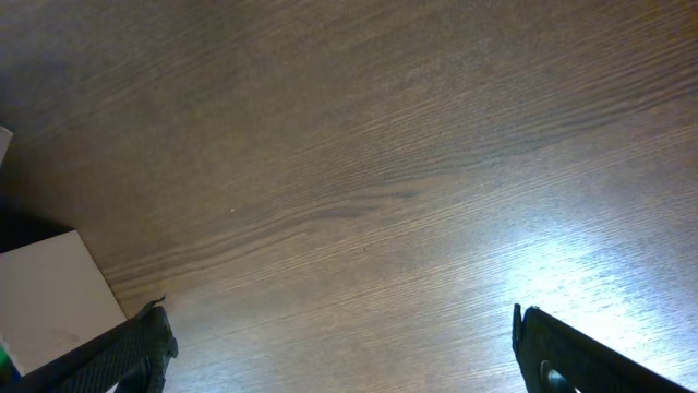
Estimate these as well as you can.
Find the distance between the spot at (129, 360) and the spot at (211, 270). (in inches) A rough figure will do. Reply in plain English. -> About 11 inches.
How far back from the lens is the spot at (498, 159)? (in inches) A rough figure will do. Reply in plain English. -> About 12 inches.
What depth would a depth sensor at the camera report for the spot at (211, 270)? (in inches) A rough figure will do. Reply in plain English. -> 14 inches, roughly.
